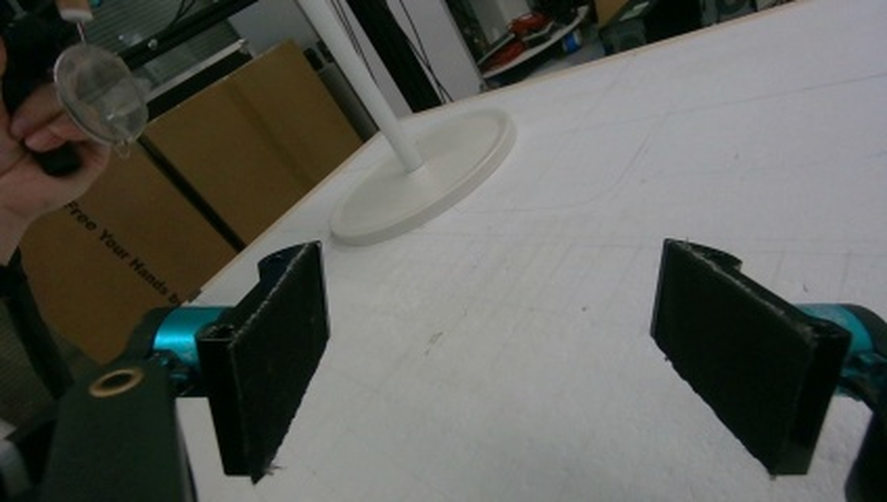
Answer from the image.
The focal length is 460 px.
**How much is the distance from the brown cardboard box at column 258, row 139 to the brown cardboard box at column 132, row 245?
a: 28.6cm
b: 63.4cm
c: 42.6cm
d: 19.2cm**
b

